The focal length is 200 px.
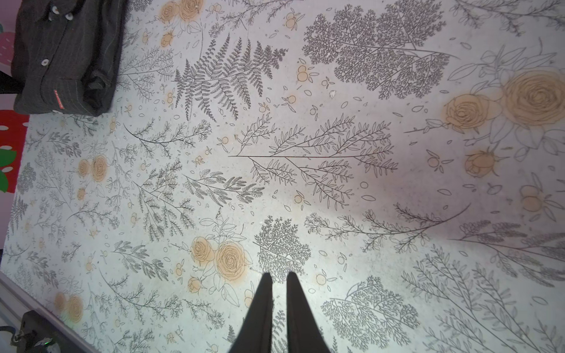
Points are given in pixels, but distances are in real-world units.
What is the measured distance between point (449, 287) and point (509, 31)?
0.194 metres

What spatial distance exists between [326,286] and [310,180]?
0.094m

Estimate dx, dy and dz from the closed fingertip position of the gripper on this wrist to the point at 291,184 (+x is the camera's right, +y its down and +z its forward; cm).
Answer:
(1.3, -3.9, 10.9)

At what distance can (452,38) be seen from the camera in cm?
16.8

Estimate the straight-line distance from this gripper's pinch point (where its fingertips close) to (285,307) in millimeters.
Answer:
128

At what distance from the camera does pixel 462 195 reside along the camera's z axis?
156 mm

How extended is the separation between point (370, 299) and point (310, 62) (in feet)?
0.717

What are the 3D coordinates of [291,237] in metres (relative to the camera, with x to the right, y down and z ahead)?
(0.012, 0.062, 0.200)

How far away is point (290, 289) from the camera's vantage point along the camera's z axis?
3.17 inches

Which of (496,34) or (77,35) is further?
(77,35)

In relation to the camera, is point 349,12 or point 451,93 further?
point 349,12

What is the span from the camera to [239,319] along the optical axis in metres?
0.213

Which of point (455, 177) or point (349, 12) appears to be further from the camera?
point (349, 12)

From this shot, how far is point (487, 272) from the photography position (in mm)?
148

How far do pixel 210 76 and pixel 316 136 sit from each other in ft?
0.512

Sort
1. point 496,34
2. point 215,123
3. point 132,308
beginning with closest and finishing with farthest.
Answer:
1. point 496,34
2. point 215,123
3. point 132,308

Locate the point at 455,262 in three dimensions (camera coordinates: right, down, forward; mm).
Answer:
(137, 66, 155)

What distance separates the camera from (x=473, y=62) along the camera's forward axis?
16.1cm

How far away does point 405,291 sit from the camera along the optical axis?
164 millimetres

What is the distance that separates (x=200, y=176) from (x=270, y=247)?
0.117 metres

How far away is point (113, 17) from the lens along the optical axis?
30.5cm

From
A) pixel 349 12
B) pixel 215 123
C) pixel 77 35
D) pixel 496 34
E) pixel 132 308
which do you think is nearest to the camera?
pixel 496 34

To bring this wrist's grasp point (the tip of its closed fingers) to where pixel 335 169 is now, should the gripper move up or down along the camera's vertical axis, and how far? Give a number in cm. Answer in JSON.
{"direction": "up", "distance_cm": 5.2}

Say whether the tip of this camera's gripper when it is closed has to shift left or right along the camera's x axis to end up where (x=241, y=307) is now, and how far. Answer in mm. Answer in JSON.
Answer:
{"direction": "left", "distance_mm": 40}

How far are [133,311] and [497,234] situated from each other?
39.9 cm

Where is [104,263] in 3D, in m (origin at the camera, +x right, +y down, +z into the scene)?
(-0.258, 0.126, 0.291)

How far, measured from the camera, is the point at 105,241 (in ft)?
0.965
